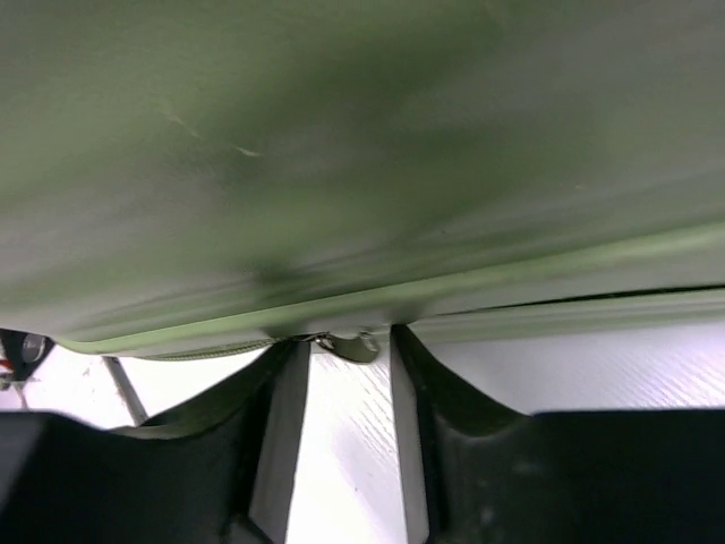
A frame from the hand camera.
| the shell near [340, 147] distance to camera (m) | 0.064 |
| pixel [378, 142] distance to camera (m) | 0.063 |
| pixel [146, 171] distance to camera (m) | 0.070 |
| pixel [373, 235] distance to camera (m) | 0.085 |
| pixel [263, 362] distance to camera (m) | 0.107 |
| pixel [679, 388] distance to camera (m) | 0.184 |
